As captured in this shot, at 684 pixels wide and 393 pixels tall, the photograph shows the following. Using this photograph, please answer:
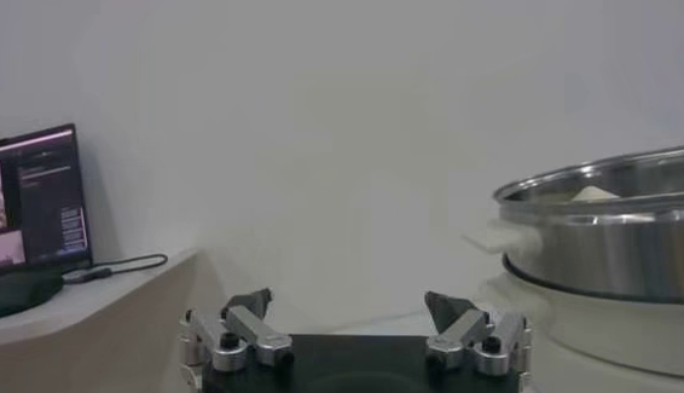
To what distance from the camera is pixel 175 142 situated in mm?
703

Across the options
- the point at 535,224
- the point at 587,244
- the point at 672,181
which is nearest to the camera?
the point at 587,244

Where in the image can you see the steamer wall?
(622,235)

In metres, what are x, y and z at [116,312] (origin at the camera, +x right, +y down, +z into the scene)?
(-0.426, 0.219, 0.735)

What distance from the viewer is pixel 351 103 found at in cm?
67.7

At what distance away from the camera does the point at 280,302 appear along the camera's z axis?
717 millimetres

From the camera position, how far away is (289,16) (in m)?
0.673

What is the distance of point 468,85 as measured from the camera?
66.2cm

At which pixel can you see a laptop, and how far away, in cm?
(12, 207), 69.7 cm

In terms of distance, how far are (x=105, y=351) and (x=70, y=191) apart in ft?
1.022

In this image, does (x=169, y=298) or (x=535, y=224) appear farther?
(x=169, y=298)

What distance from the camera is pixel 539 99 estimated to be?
0.657m

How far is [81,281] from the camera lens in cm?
54.1

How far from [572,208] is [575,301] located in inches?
2.98

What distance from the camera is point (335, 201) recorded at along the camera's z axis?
0.693 m

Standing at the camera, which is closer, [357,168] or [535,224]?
[535,224]

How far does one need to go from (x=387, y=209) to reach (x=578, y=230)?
0.396 metres

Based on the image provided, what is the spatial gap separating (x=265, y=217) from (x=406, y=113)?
30.3cm

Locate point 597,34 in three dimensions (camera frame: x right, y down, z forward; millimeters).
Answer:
(409, -259, 641)
